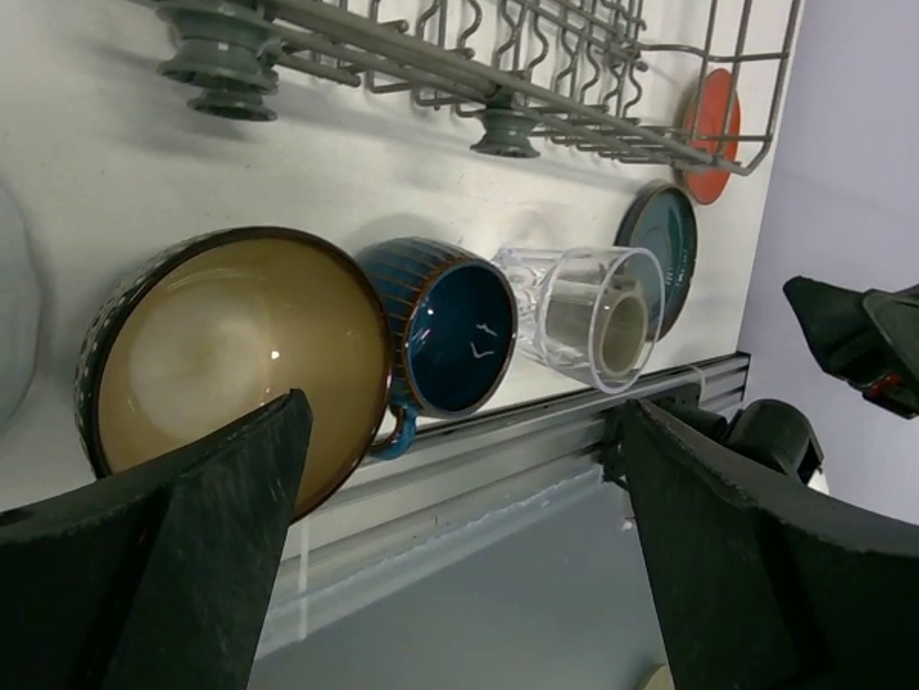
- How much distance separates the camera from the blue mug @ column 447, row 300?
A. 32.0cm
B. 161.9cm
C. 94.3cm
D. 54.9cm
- A
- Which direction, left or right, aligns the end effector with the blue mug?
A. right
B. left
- B
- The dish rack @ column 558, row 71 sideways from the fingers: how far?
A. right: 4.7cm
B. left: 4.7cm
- A
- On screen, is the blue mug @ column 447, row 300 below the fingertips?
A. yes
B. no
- B
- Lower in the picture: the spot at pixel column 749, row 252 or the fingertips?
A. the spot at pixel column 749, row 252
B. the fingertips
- B
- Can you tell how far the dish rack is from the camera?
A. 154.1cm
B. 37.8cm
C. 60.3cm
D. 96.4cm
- B
